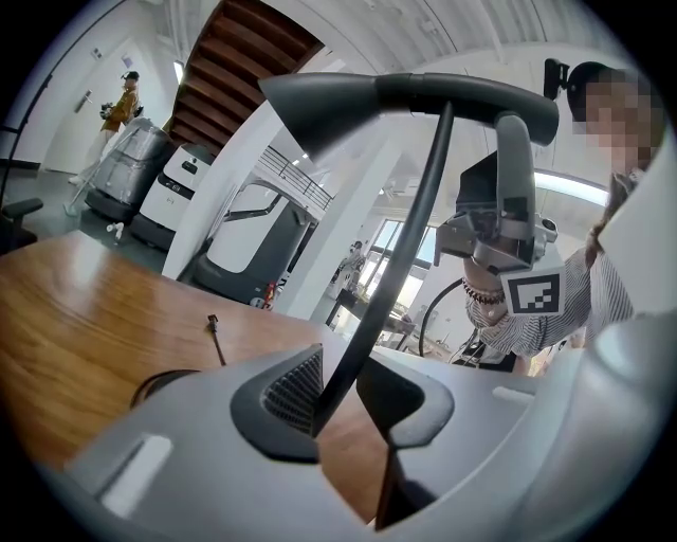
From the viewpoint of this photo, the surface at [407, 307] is 5887 mm away.
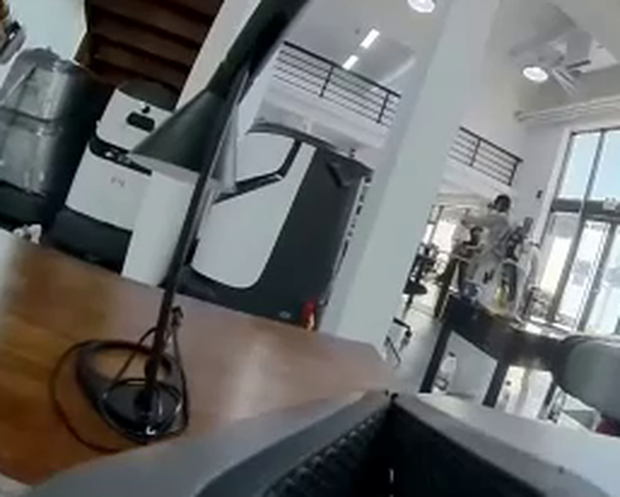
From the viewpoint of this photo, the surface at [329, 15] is 6056 mm away.
